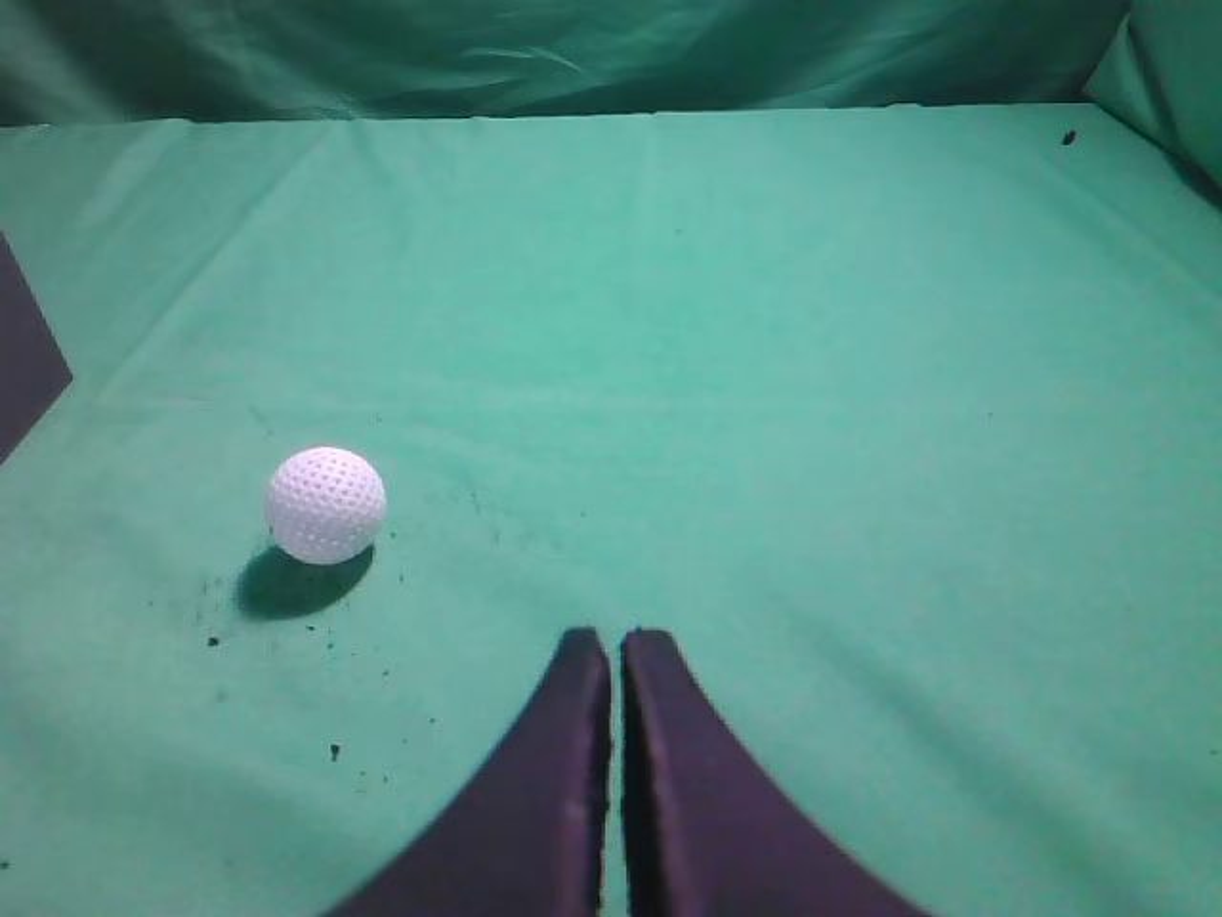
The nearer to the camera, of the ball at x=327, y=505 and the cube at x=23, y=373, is the ball.
